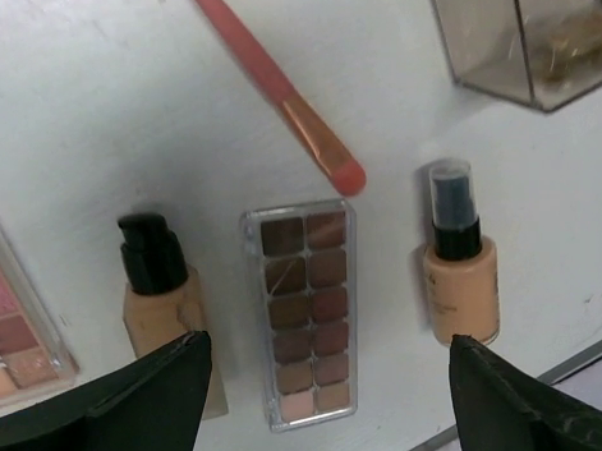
Input: If a plate must go to the left of both the beige bottle at pixel (462, 257) and the pink multicolour palette at pixel (7, 353) in the image, which one must it go beside, the pink multicolour palette at pixel (7, 353) or the beige bottle at pixel (462, 257)?
Output: The pink multicolour palette
Input: From which side of the photo should a sideways-moving cover start so that the beige bottle at pixel (462, 257) stays visible longer than the pink multicolour palette at pixel (7, 353), right or left?
Output: Left
